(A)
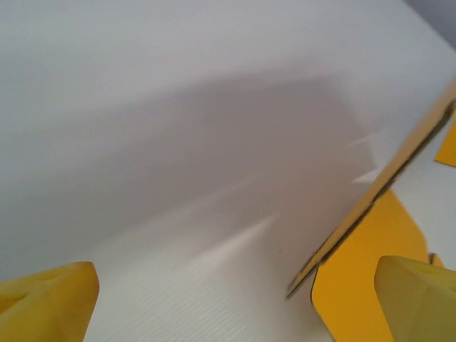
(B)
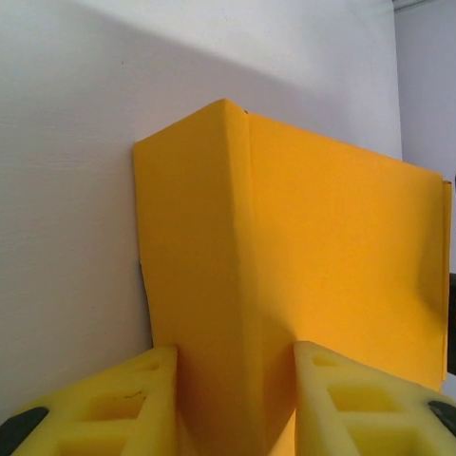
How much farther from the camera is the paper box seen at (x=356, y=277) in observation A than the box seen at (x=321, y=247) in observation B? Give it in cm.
16.5 cm
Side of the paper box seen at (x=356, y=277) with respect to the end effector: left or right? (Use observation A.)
Right
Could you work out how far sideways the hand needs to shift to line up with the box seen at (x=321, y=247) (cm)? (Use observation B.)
2.5 cm to the right
